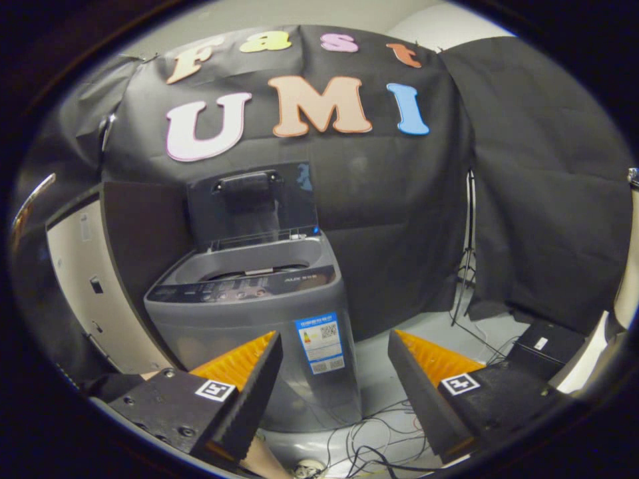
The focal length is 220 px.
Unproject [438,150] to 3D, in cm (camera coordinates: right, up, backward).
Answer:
(44.7, 39.9, -68.1)

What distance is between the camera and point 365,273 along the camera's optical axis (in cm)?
78.3

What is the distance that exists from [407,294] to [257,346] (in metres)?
0.871

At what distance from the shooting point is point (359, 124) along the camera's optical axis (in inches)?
24.04

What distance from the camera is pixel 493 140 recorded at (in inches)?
27.93

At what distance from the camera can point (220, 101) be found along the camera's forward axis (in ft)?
1.619

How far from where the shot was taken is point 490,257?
890 mm

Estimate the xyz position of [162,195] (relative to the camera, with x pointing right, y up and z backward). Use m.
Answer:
(-0.379, 0.123, -0.415)

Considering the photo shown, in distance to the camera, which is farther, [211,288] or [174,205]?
[174,205]

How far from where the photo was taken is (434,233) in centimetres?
81.1

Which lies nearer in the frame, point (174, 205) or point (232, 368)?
point (232, 368)

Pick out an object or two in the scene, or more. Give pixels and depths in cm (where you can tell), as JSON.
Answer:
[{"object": "control panel", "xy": [238, 289], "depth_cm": 28.8}, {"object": "black box", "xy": [547, 345]}, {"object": "grey top-loading washing machine", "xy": [251, 319], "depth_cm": 25.9}, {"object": "label sticker", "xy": [321, 343], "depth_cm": 28.7}, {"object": "thin stand", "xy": [468, 253], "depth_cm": 87.6}]

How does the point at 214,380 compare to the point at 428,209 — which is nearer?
the point at 214,380

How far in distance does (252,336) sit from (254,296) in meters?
0.070

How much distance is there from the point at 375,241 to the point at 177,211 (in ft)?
2.109

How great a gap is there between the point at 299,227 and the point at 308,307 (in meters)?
0.340

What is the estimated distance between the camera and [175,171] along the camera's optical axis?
0.524m

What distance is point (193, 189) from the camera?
0.511m
